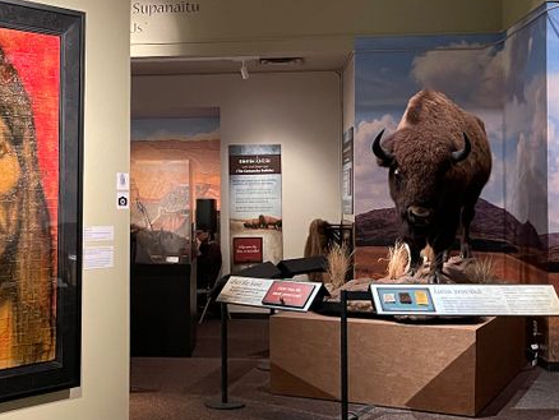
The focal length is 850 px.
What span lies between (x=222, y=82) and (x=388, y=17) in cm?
291

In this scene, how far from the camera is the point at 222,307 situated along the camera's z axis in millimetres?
6449

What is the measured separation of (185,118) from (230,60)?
154cm

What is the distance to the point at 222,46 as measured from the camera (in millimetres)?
9942

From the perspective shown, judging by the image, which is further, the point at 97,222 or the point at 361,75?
the point at 361,75

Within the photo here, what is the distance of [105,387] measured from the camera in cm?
331

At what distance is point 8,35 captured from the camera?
2874 mm

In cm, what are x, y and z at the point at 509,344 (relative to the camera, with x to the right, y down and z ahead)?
(187, 110, 738)

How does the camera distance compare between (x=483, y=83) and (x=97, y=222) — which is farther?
(x=483, y=83)

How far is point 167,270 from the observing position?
875 cm

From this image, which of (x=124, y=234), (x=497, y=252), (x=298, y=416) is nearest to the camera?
(x=124, y=234)

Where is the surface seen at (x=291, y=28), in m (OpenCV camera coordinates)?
(0.13, -2.10, 9.90)

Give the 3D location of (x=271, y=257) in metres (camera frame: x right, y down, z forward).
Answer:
(-0.13, 0.66, 12.03)

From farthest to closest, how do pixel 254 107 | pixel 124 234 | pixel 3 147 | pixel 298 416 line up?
1. pixel 254 107
2. pixel 298 416
3. pixel 124 234
4. pixel 3 147

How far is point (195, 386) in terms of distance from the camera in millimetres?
7192

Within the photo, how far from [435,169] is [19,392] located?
21.7ft

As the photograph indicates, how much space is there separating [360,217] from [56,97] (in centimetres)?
704

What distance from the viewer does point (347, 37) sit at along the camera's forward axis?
32.5 ft

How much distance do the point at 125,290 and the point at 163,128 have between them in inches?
347

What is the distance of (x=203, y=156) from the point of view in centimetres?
1196

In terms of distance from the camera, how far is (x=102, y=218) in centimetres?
329

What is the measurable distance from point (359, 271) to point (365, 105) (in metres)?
1.89

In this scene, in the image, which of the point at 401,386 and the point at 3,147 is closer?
the point at 3,147
